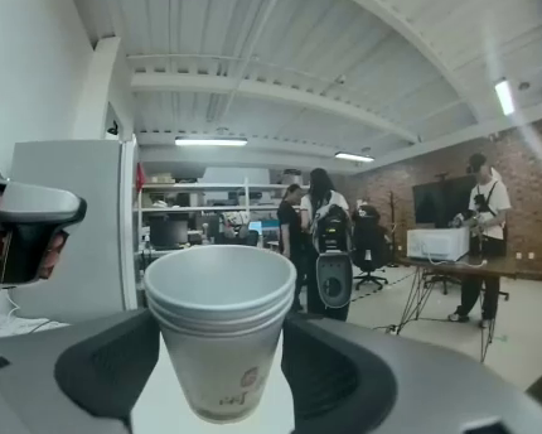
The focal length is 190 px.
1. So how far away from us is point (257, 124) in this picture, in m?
3.300
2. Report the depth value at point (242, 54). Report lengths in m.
1.704
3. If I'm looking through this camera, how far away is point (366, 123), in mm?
3082
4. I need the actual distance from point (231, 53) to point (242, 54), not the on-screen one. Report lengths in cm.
12.4
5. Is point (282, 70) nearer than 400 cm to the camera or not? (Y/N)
Y
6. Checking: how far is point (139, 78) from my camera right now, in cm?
154.2
